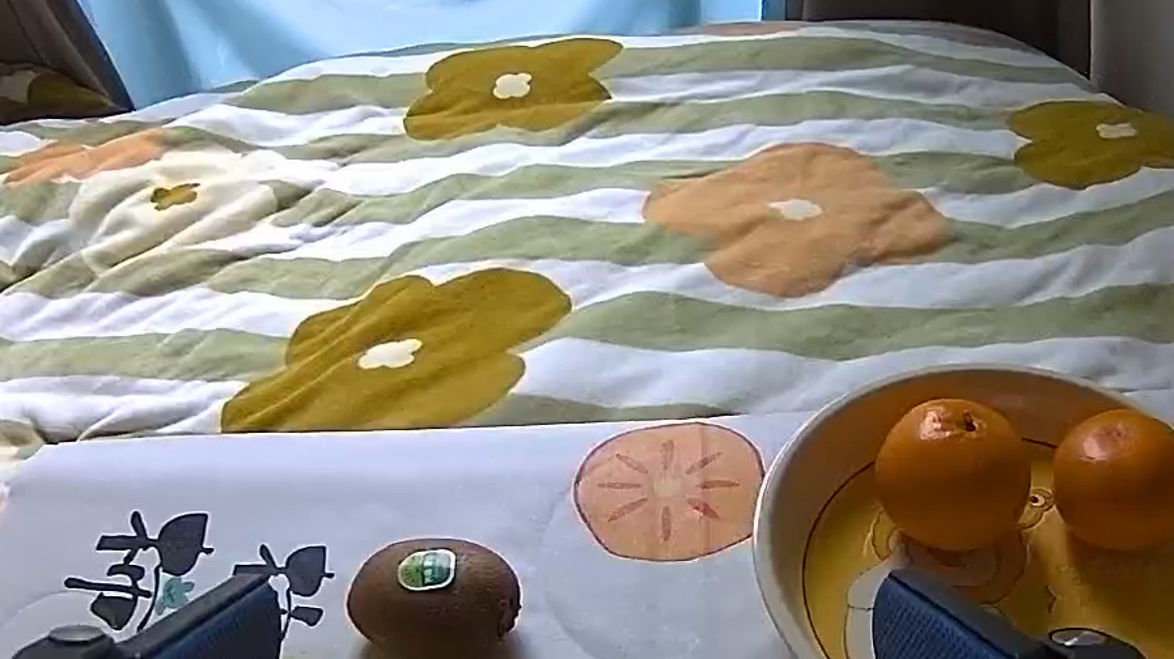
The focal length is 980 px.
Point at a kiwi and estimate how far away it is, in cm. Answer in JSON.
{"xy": [429, 598], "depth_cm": 33.1}
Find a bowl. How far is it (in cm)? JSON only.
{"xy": [822, 462], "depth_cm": 38.0}
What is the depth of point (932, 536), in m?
0.34
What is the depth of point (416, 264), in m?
0.92
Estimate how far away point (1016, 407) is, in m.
0.39
